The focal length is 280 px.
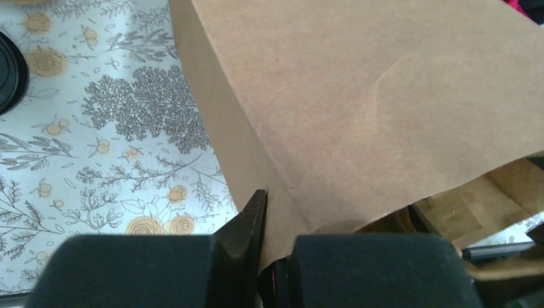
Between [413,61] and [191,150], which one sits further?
[191,150]

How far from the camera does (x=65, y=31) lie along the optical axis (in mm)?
280

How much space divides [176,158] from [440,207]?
26.7 cm

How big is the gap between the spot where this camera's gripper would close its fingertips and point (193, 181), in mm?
203

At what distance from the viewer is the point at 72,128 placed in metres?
0.285

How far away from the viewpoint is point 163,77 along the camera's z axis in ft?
1.031

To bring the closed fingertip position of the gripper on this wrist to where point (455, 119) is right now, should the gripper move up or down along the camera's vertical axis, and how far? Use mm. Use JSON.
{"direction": "up", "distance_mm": 36}

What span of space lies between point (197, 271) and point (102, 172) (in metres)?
0.318

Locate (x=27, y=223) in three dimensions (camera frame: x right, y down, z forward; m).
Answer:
(-0.248, 0.067, 0.275)

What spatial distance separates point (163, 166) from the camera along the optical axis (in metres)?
0.317

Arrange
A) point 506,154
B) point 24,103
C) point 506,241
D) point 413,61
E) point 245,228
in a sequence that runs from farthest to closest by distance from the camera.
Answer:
point 506,241 > point 24,103 > point 413,61 > point 506,154 > point 245,228

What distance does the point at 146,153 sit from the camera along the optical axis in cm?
31.0

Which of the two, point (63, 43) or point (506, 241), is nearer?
point (63, 43)

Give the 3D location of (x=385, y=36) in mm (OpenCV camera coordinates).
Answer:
(60, -65, 147)

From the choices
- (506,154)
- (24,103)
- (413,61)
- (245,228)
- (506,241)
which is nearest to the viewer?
(245,228)

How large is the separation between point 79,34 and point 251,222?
1.019ft

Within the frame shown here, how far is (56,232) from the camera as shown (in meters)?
0.284

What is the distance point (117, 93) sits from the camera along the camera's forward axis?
298 mm

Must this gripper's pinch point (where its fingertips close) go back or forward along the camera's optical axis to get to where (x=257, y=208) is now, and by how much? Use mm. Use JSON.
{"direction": "back", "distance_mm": 38}

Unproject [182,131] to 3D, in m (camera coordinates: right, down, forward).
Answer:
(-0.107, -0.029, 0.323)

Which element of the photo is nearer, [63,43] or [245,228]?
[245,228]

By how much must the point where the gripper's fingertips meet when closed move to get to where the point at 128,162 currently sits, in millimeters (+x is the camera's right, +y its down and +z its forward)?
(-159, -12, 155)

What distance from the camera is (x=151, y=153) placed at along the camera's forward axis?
313mm

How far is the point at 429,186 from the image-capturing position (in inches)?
4.15

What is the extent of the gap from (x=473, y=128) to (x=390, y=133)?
1.58 inches

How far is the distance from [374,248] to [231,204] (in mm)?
323

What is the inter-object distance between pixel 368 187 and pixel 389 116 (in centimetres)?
3.8
